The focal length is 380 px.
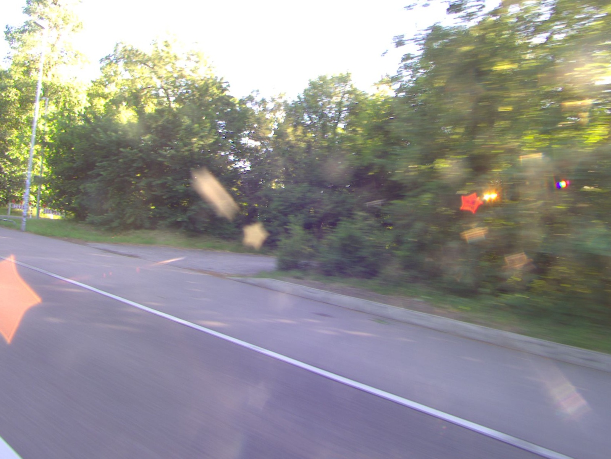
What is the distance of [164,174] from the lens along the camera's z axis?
22.5m

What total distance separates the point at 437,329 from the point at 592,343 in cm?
285

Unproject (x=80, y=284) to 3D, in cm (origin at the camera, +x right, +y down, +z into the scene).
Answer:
(-463, 109, 764)

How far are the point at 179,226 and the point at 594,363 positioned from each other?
19.8 metres

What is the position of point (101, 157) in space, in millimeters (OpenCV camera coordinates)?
(-12815, -4362, 23482)

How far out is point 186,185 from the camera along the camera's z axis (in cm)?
2259

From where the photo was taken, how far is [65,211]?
24818 mm

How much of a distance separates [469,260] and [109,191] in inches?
836

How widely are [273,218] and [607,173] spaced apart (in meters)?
15.1

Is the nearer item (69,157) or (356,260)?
(356,260)

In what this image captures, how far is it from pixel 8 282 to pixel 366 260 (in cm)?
928

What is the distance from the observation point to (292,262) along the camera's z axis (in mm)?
12591

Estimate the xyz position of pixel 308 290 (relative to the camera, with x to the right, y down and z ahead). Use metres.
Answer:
(0.09, 1.61, 10.31)

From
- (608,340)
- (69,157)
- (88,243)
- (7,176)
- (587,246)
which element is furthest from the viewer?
(7,176)

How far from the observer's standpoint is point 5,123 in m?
34.8

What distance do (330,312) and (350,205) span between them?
1112cm

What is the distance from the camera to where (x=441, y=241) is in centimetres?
1204

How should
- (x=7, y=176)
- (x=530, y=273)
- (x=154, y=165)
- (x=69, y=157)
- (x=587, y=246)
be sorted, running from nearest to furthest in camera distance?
(x=587, y=246) → (x=530, y=273) → (x=154, y=165) → (x=69, y=157) → (x=7, y=176)

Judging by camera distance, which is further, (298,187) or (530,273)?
(298,187)

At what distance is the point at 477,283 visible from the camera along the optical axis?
10.9 m

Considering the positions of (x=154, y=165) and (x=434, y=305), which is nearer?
(x=434, y=305)

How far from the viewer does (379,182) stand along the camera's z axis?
2145cm

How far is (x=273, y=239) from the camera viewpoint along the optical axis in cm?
1942
